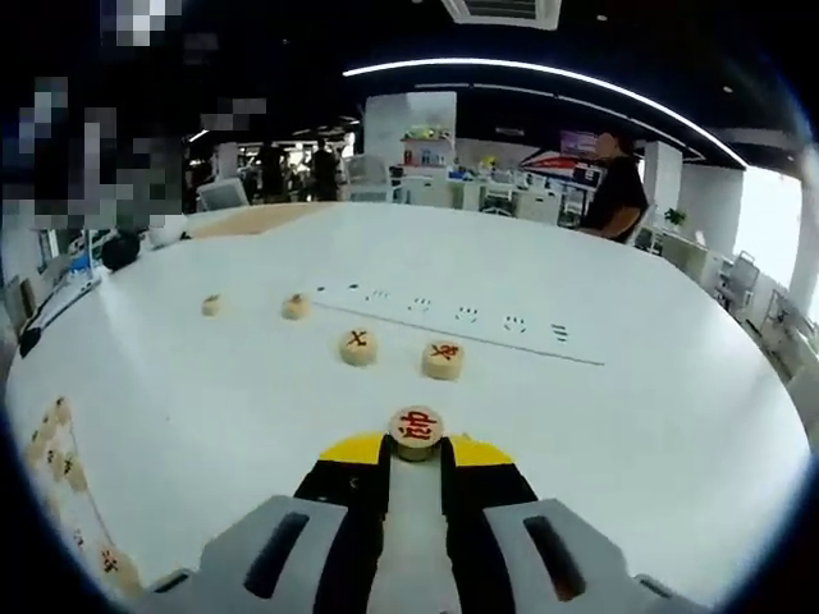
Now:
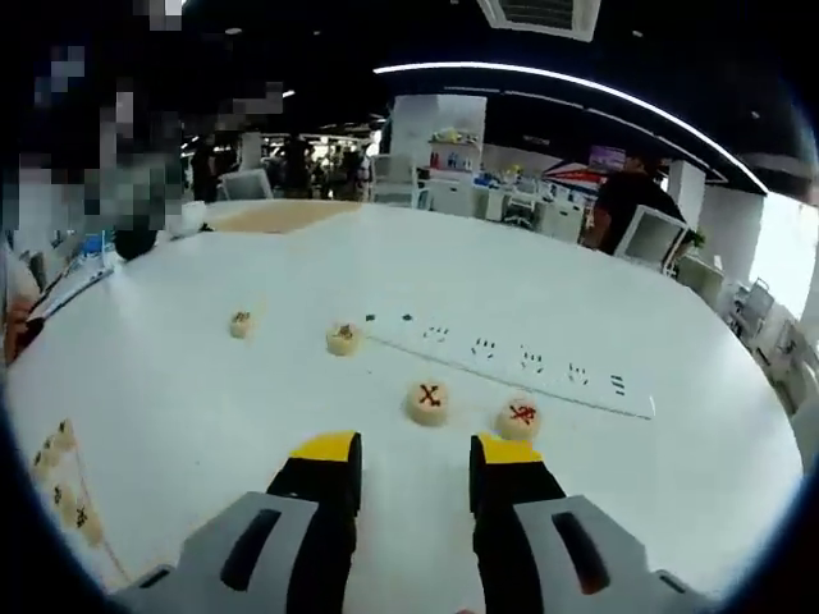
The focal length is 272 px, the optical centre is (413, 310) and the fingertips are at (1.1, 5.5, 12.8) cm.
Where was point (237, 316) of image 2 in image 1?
[208, 299]
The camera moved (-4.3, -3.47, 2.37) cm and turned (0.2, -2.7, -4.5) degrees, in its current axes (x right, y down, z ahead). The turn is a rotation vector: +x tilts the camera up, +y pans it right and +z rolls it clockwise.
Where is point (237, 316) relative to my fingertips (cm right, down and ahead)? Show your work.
In image 1: (208, 299)
Lens distortion: too large to triangulate
Depth by eye ≈ 21.5 cm
Right of the camera ≈ -16.5 cm
Down from the camera ≈ 0.6 cm
Offset = (right, down, depth) - fingertips = (-16.5, 0.6, 21.5) - (1.1, 5.5, 12.8) = (-17.6, -4.9, 8.7) cm
Between the fingers? no
